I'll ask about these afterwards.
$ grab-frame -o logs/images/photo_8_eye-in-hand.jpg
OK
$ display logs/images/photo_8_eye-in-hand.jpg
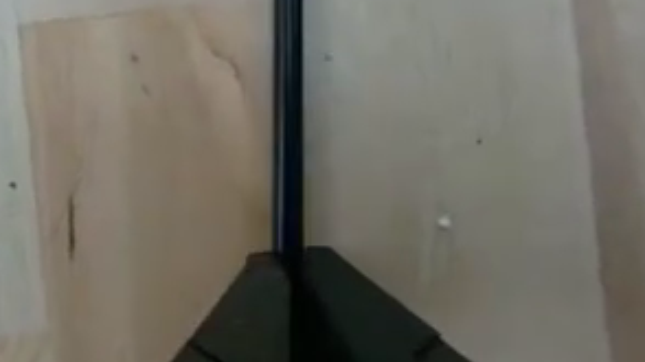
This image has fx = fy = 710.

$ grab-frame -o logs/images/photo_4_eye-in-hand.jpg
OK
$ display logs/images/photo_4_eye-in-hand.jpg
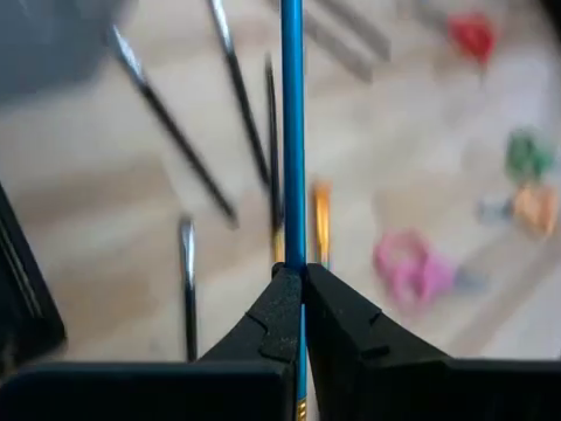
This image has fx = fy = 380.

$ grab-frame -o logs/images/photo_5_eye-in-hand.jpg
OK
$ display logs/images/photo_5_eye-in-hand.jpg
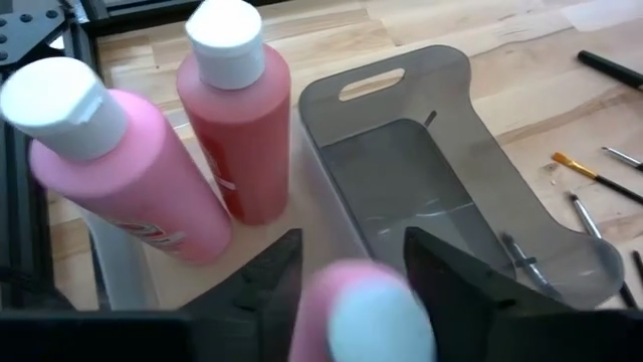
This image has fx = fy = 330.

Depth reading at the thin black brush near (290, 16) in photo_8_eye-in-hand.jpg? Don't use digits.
Ten centimetres.
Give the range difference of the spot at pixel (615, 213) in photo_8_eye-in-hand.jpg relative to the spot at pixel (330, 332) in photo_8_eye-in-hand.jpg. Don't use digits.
Three centimetres.
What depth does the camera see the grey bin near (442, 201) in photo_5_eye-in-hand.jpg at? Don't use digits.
Twenty-eight centimetres.
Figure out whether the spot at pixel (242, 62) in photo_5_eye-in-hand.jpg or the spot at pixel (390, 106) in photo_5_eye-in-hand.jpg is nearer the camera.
The spot at pixel (242, 62) in photo_5_eye-in-hand.jpg.
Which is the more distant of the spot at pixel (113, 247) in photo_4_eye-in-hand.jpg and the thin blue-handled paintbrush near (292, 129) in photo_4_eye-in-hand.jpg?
The spot at pixel (113, 247) in photo_4_eye-in-hand.jpg.
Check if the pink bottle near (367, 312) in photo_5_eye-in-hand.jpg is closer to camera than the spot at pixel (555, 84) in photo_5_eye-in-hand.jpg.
Yep.
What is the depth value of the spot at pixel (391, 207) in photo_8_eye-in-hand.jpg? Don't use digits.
Ten centimetres.
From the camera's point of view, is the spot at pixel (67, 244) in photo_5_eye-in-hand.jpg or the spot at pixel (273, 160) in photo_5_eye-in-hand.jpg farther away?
The spot at pixel (67, 244) in photo_5_eye-in-hand.jpg.
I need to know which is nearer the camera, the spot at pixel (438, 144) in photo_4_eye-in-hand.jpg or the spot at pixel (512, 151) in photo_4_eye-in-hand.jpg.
The spot at pixel (438, 144) in photo_4_eye-in-hand.jpg.
